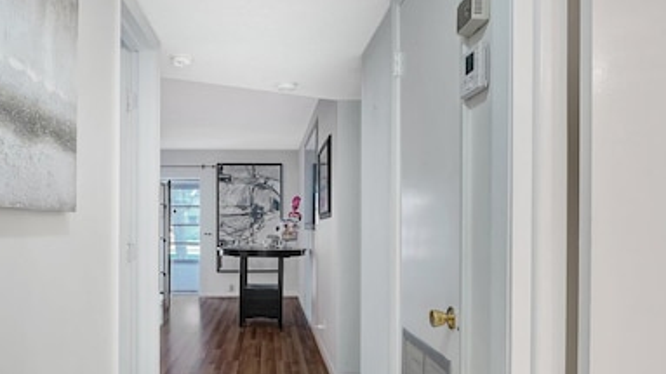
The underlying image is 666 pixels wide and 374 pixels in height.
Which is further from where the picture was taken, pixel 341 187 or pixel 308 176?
pixel 308 176

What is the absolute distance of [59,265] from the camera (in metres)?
1.21

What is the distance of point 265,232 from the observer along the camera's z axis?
23.9 feet

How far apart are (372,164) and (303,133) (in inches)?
145

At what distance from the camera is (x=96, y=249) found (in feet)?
4.88

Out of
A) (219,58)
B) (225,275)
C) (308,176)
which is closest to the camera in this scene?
(219,58)

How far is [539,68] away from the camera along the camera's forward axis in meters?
1.07

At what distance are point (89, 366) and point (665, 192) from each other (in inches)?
60.4

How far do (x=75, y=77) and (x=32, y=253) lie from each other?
0.50m

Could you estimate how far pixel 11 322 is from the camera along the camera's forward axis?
96 centimetres

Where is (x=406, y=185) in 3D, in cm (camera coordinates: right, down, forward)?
(26, 0, 184)

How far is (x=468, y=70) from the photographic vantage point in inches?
50.3

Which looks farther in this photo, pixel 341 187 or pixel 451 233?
pixel 341 187

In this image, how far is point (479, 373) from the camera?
1217mm

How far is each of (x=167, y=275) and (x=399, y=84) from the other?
535 cm

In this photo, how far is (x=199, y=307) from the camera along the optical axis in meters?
6.39

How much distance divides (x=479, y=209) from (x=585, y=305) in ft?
1.05

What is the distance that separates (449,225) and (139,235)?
1.60 m

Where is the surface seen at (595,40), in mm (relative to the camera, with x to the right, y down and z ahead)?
(490, -272, 1012)

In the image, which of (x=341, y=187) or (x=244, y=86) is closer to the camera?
(x=244, y=86)

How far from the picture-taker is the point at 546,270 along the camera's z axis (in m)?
1.04

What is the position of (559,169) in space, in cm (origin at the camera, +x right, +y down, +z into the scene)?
(46, -3, 106)

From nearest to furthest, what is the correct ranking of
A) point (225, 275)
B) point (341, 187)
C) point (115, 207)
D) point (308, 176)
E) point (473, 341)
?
1. point (473, 341)
2. point (115, 207)
3. point (341, 187)
4. point (308, 176)
5. point (225, 275)
